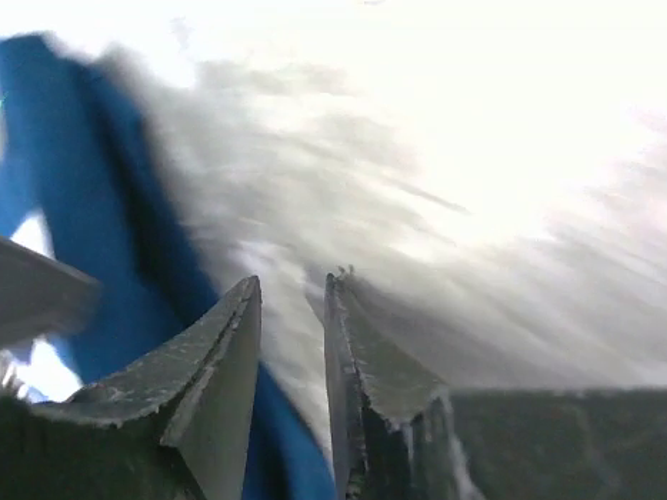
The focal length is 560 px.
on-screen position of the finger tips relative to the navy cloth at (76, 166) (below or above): below
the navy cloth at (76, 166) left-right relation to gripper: left
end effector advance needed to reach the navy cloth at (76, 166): 5.5 cm
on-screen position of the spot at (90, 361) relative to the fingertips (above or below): below
